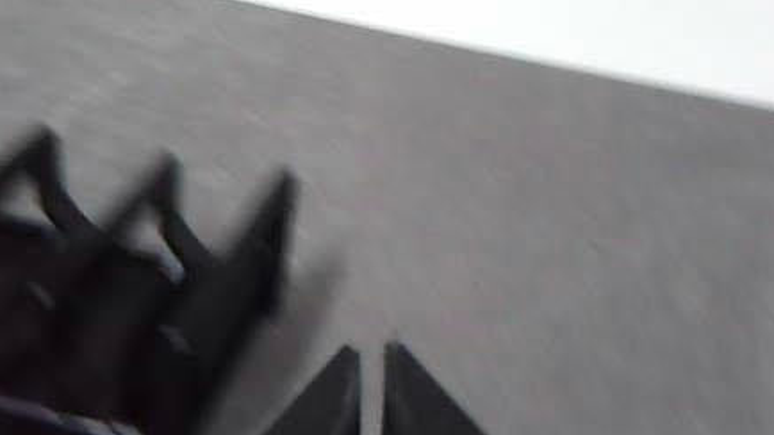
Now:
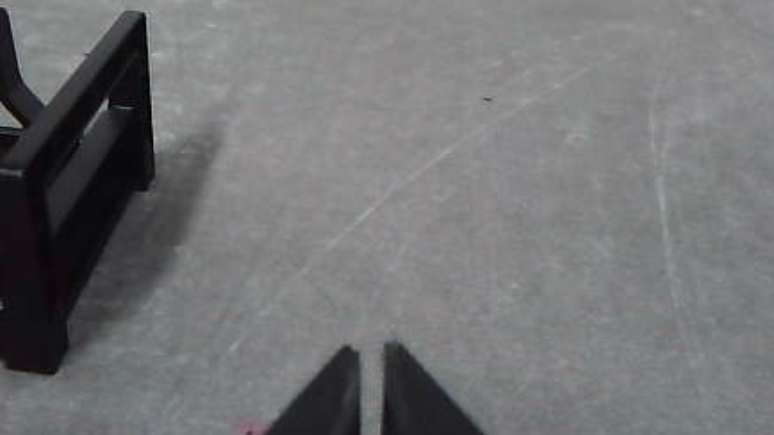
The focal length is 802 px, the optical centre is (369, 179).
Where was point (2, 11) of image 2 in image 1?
[174, 160]
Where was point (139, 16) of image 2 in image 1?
[285, 173]
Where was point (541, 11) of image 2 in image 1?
[661, 157]
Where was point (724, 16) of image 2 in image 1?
out of view
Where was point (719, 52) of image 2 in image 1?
out of view
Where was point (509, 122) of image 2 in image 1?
[620, 280]
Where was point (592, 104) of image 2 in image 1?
[707, 269]
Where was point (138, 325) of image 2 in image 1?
out of view
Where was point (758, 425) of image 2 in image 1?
out of view
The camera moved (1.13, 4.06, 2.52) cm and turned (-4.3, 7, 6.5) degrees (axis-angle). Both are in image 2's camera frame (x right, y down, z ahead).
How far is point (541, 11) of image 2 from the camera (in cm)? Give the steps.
Match in image 1: (661, 157)
Lens distortion: small
Corrected for the turn = (661, 157) rotated by (4.3, -7, -6.5) degrees = (548, 72)
Shift in y = 72 - 11 = 61 px
Pixels from centre = 72 - 179 = -107 px
Depth = (focal length * move down - pixels from centre * move ahead) / shift = (802 * 4.06 - (-107) * 2.52) / 61 = (3256.12 - (-269.64)) / 61 = 3525.76 / 61 = 57.8 cm
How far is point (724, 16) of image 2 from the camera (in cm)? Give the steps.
Match in image 1: out of view, so can't triangulate
Depth ~ 60.7 cm
